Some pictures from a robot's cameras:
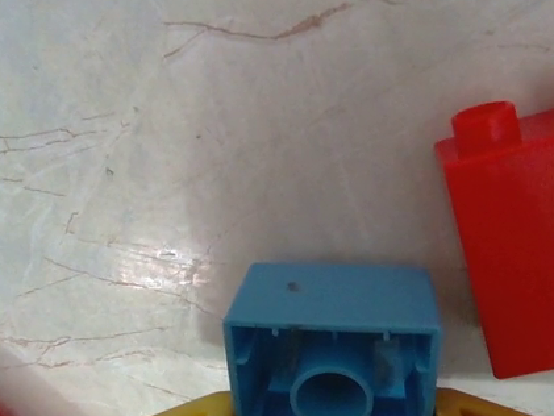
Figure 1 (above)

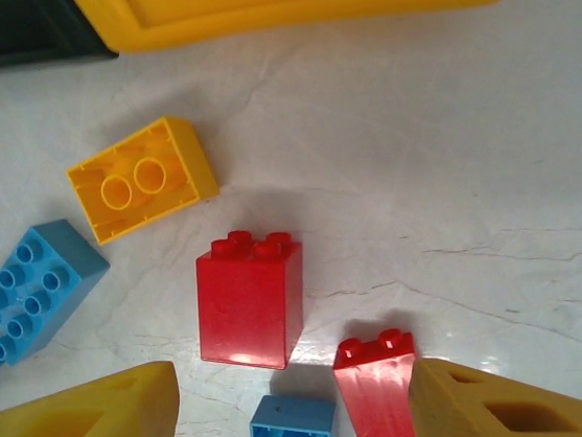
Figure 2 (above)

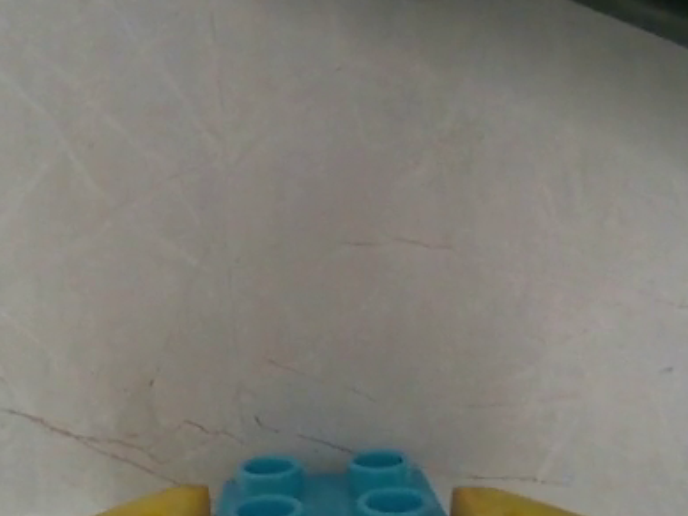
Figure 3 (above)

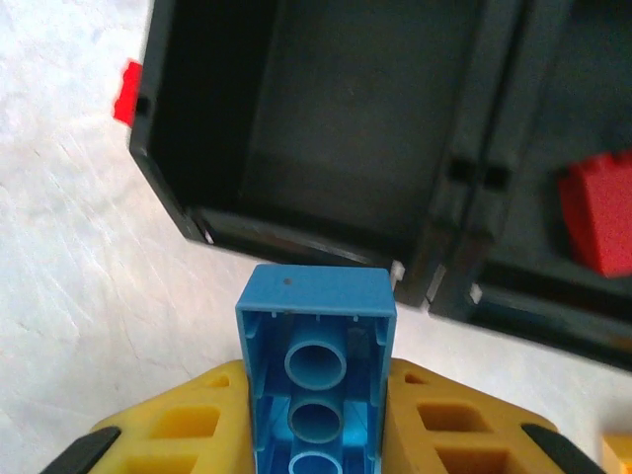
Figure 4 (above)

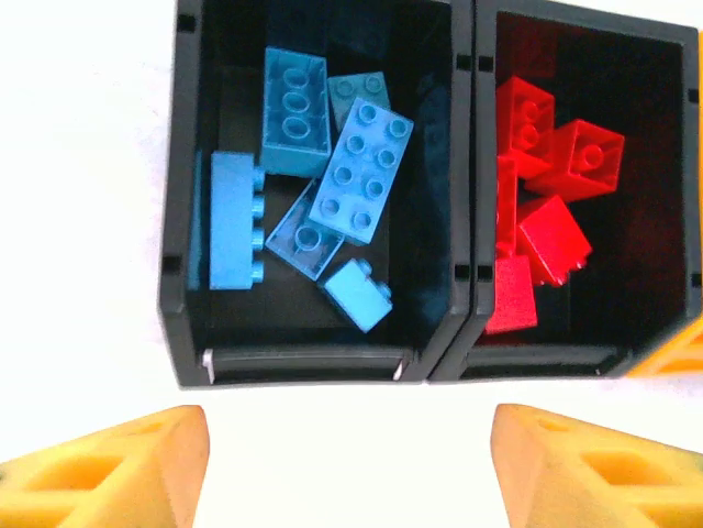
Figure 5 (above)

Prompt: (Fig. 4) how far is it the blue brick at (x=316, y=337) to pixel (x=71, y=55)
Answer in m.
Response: 0.26 meters

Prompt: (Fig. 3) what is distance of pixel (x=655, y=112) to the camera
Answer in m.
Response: 0.11 meters

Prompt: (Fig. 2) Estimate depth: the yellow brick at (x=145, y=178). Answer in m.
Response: 0.15 meters

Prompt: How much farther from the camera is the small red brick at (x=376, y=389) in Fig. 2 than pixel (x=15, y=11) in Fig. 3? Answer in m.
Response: 0.05 meters

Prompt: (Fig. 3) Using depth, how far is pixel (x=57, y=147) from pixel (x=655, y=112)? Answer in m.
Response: 0.09 meters

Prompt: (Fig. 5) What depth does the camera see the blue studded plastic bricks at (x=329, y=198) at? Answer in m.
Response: 0.20 meters

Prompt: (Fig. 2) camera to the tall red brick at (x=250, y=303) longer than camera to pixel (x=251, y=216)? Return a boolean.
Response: False

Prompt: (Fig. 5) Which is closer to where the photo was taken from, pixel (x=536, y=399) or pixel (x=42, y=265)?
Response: Pixel (x=42, y=265)

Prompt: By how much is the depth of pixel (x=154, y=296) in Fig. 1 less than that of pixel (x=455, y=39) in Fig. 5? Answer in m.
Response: 0.08 meters

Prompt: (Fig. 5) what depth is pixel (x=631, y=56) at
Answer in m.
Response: 0.22 meters

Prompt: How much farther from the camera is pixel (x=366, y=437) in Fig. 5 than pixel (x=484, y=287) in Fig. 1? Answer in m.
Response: 0.17 meters

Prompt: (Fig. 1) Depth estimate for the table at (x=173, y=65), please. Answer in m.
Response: 0.09 meters

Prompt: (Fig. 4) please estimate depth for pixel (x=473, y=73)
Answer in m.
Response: 0.11 meters

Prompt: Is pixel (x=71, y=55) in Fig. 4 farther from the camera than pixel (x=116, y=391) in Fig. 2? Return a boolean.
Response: True

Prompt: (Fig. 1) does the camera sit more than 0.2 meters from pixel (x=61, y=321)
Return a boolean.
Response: False

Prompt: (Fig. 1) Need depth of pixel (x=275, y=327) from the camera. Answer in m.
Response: 0.07 meters

